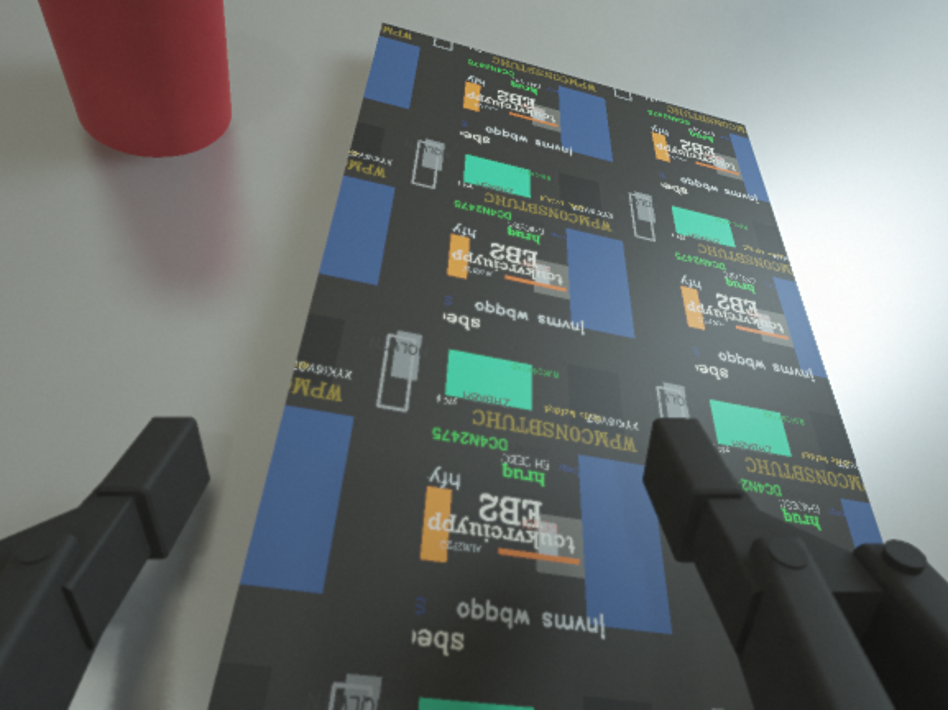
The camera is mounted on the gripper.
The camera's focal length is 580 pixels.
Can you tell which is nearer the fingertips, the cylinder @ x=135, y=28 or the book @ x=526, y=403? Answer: book
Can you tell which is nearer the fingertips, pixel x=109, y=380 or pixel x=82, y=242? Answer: pixel x=109, y=380
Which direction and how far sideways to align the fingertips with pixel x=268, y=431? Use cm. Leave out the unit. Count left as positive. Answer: +3.5
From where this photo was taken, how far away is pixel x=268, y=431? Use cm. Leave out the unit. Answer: 12.7
